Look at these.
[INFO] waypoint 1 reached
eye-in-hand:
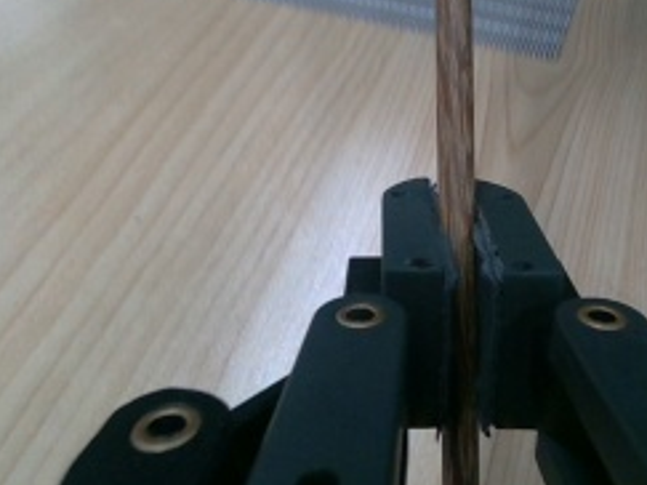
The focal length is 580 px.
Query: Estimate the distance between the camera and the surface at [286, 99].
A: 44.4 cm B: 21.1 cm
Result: B
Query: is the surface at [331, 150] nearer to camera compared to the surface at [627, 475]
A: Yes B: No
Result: B
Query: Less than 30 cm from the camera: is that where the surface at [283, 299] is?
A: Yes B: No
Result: A
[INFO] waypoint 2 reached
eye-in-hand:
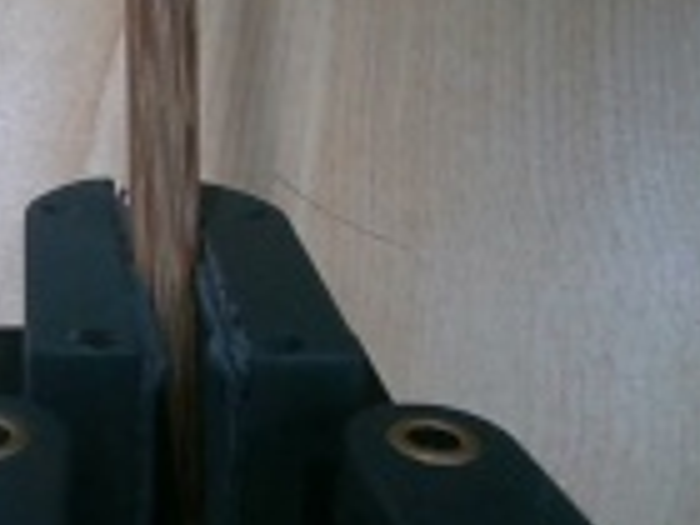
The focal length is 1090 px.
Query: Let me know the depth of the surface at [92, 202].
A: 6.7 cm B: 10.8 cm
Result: B
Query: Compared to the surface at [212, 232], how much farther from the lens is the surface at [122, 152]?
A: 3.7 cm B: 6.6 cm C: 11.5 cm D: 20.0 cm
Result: A
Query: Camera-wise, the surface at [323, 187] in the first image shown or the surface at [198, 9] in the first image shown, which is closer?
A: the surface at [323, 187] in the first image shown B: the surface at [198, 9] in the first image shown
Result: A
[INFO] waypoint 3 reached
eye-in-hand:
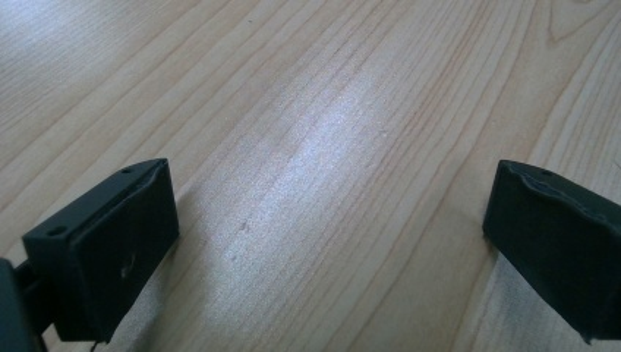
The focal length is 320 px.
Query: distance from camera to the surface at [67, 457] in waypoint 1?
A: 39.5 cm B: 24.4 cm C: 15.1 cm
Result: C
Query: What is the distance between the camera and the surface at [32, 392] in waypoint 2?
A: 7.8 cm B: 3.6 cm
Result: A
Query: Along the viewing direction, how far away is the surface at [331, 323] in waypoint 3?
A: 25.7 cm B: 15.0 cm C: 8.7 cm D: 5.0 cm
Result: C
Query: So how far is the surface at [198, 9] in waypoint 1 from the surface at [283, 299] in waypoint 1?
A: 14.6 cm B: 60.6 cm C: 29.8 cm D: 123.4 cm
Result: A
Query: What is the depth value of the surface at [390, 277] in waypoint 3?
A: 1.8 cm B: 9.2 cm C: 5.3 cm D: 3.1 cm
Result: B
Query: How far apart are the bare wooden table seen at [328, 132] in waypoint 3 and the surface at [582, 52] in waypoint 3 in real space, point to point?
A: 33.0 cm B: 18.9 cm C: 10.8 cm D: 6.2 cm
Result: C
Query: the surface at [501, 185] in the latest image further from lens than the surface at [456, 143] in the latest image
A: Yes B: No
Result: B
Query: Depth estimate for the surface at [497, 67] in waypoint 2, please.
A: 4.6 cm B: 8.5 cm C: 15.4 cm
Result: C
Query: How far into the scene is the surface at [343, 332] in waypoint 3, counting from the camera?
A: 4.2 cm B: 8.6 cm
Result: B
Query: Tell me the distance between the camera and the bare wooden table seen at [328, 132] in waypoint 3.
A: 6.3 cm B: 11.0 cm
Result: B
